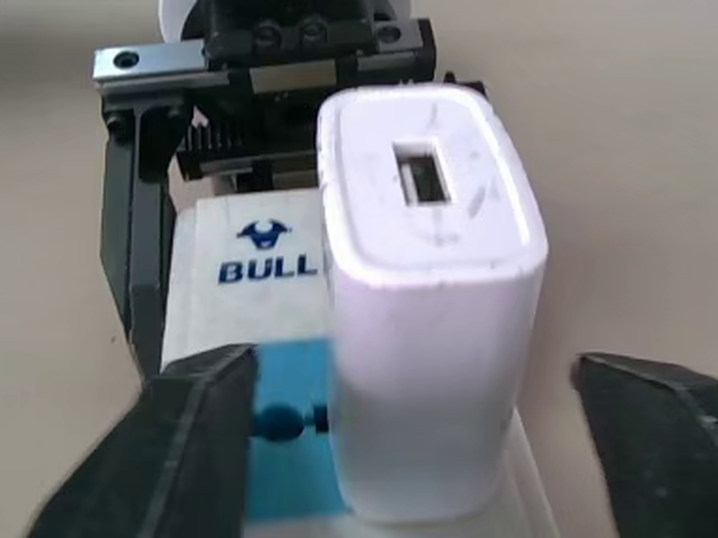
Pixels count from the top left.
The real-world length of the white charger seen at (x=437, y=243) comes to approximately 6 cm.
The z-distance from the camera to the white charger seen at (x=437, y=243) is 9 cm.
